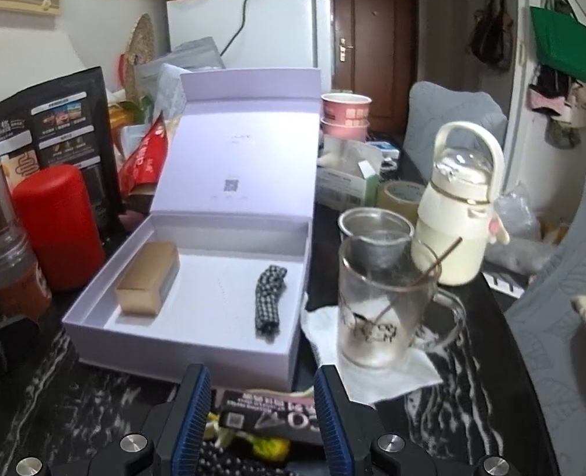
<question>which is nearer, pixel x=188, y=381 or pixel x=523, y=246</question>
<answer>Pixel x=188, y=381.</answer>
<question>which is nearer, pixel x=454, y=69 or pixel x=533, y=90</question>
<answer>Pixel x=533, y=90.</answer>
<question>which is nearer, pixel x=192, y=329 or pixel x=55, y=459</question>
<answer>Pixel x=55, y=459.</answer>
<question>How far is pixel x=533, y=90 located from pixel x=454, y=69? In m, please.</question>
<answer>1.431 meters.</answer>
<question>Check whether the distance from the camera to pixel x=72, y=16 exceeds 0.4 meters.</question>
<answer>Yes.</answer>
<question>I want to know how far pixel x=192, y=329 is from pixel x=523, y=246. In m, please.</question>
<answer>1.832 meters.</answer>
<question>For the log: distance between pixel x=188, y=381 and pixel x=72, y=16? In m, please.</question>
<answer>0.878 meters.</answer>
